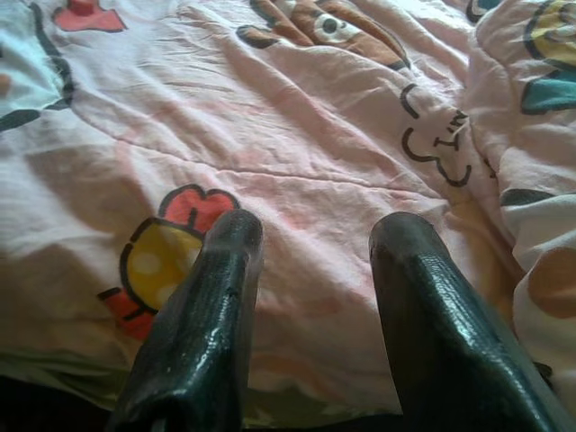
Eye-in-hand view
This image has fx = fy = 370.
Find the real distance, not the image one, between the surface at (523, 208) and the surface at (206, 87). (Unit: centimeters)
Taking depth into account, the surface at (523, 208) and the surface at (206, 87) are 24.7 centimeters apart.
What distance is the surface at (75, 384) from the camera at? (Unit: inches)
Seen from the camera, the surface at (75, 384) lies at a depth of 13.1 inches.
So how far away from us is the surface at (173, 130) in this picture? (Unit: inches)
From where the picture was taken, the surface at (173, 130) is about 10.3 inches away.
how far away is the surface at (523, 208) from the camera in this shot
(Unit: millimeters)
Measured from the camera, the surface at (523, 208) is 190 millimeters away.
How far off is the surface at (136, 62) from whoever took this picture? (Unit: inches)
In this image, the depth of the surface at (136, 62) is roughly 12.4 inches.
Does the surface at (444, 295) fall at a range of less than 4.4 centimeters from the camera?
No
